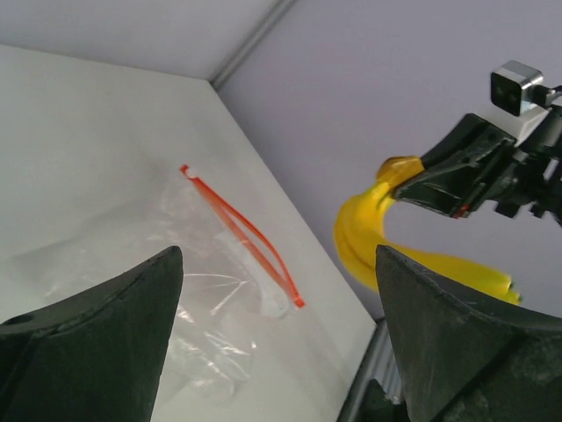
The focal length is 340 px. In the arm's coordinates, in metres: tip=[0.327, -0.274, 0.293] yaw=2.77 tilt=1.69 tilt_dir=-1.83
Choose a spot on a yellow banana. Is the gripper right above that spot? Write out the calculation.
Yellow banana: pixel (360, 223)
Spot straight below the gripper: (49, 418)
Error right in the image ≈ 0.124 m
Error up in the image ≈ 0.131 m
Image right, in the arm's axes = (cos(yaw), sin(yaw)) = (cos(2.77), sin(2.77)) = (-0.932, 0.363)
Image up, in the arm's axes = (-sin(yaw), cos(yaw)) = (-0.363, -0.932)
Move = error right * image right + error up * image up = 0.124 * (-0.932, 0.363) + 0.131 * (-0.363, -0.932) = (-0.163, -0.077) m
New position = tip + move = (0.327, -0.274) + (-0.163, -0.077) = (0.164, -0.351) m
Length of the move = sqrt((-0.163)^2 + (-0.077)^2) = 0.180 m
Lined up (within 0.02 m)? 0.180 >= 0.02, so no
